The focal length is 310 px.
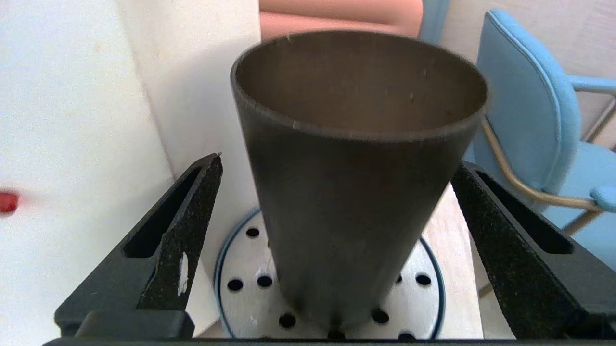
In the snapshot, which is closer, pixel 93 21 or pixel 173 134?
pixel 93 21

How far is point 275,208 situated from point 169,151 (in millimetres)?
47

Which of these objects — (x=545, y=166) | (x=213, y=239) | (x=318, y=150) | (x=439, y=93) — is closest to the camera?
(x=318, y=150)

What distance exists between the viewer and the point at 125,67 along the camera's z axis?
9.2 centimetres

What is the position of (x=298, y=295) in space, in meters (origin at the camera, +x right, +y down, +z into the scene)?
(-0.004, 0.054, 0.140)

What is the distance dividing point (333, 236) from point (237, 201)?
9.6cm

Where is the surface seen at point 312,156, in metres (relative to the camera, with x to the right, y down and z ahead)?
(0.001, -0.005, 0.079)

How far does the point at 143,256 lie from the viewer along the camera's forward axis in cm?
8.8

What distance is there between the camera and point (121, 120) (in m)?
0.10

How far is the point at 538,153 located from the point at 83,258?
645 mm

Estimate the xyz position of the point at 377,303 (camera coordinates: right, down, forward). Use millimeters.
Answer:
(32, 59, 144)

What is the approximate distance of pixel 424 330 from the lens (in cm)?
14.7

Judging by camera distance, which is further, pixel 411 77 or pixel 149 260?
pixel 411 77

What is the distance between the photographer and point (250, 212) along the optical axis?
200 mm

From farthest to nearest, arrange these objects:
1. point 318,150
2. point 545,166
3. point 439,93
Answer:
point 545,166
point 439,93
point 318,150

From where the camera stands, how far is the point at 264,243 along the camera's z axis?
0.600ft

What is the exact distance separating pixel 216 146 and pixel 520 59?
62.2cm

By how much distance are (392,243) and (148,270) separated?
0.07 meters

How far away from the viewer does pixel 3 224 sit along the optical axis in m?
0.10

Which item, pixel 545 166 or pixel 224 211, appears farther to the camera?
pixel 545 166

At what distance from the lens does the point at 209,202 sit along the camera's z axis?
0.12 m

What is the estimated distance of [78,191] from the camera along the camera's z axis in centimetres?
10.0

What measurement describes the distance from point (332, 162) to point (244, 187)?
11.5cm
